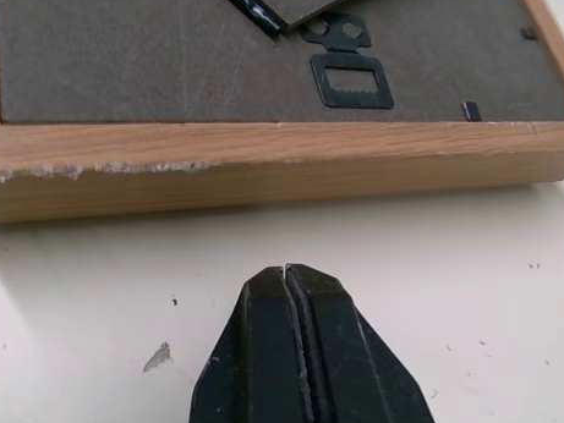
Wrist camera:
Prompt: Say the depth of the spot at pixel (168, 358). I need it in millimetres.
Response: approximately 108 millimetres

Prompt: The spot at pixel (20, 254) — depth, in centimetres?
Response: approximately 10.9 centimetres

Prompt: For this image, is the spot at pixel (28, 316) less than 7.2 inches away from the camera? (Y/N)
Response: Y

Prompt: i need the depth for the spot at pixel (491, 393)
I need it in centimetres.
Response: approximately 13.1 centimetres

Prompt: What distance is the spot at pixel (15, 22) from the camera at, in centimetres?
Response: approximately 10.5 centimetres

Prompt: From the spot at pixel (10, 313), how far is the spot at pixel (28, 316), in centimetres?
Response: approximately 0.4 centimetres

